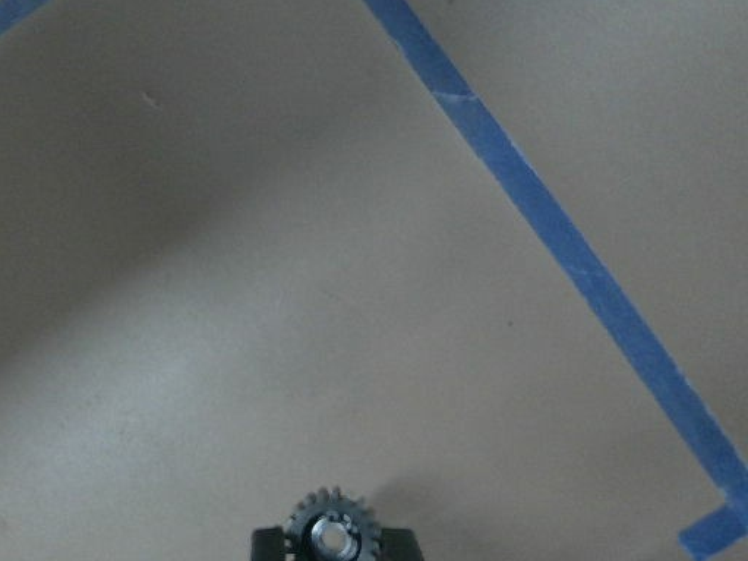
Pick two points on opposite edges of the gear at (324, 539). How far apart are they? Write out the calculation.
Actual size ≈ 2.2 cm
Edges: (286, 539), (379, 539)
Size in the image = 379 − 286 = 93 px
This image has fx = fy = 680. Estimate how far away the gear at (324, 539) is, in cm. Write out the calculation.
Distance = focal length × actual size ÷ size in the image = 680 × 2.2 ÷ 93 = 16.1 cm
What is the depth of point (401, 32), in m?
0.20
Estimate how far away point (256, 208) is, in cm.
20.2
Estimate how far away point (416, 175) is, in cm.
19.8
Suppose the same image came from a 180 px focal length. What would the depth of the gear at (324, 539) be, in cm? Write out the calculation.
Distance = focal length × actual size ÷ size in the image = 180 × 2.2 ÷ 93 = 4.3 cm
